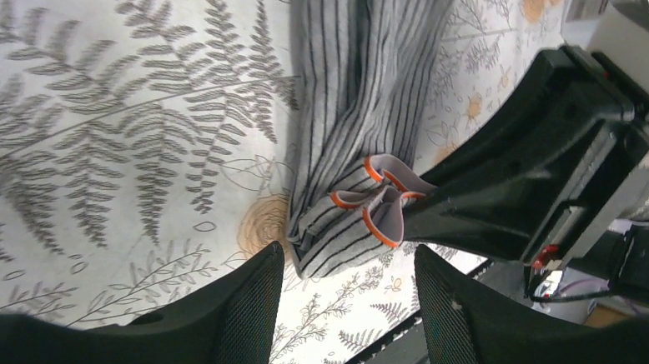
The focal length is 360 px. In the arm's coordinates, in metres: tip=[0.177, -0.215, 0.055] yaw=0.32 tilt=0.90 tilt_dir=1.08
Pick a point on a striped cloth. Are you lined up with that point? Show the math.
Striped cloth: at (372, 37)
Going straight down, the gripper lands at: (293, 222)
Offset right in the picture ~ 0.041 m
Offset up in the picture ~ 0.088 m
Picture right, in the arm's axes = (cos(yaw), sin(yaw)) = (cos(0.32), sin(0.32)) = (0.949, 0.315)
Picture up, in the arm's axes = (-sin(yaw), cos(yaw)) = (-0.315, 0.949)
Move = offset right * picture right + offset up * picture up = 0.041 * (0.949, 0.315) + 0.088 * (-0.315, 0.949) = (0.011, 0.096) m
New position = tip + move = (0.177, -0.215) + (0.011, 0.096) = (0.188, -0.119) m
Length of the move = sqrt(0.011**2 + 0.096**2) = 0.097 m
Lined up (within 0.02 m)? 0.097 >= 0.02, so no
